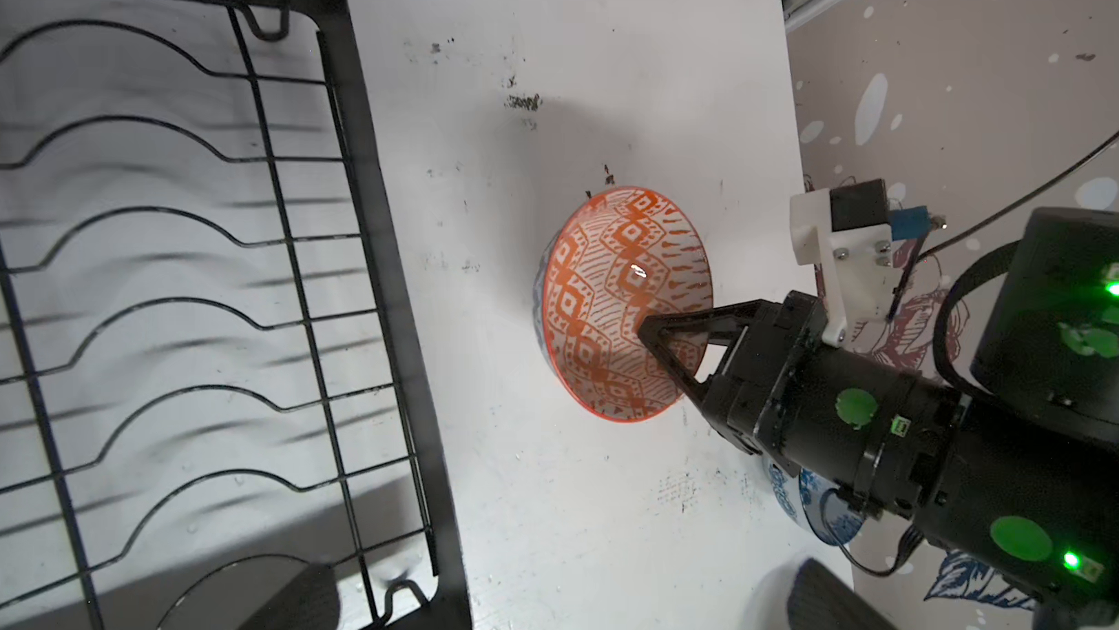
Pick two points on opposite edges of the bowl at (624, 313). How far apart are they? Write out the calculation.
True span ≈ 12.0 cm
Edge pixels: (584, 407), (658, 193)
Span in pixels = √((658 - 584)² + (407 - 193)²) = 226 px
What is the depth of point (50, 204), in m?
0.181
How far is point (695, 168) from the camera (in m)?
0.405
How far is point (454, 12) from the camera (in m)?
0.292
